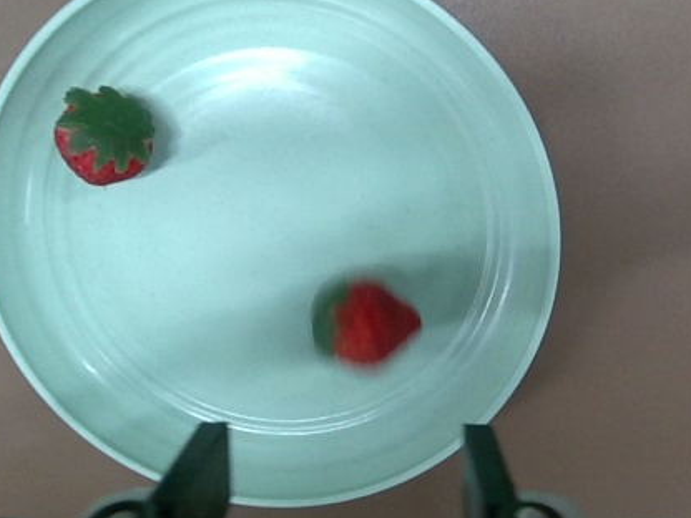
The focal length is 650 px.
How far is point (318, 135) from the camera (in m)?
0.227
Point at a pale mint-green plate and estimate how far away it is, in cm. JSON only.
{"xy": [341, 136], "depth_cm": 22.7}
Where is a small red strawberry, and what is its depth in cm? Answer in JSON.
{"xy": [105, 130], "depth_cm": 20.6}
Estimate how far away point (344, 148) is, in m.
0.228
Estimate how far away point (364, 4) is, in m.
0.206
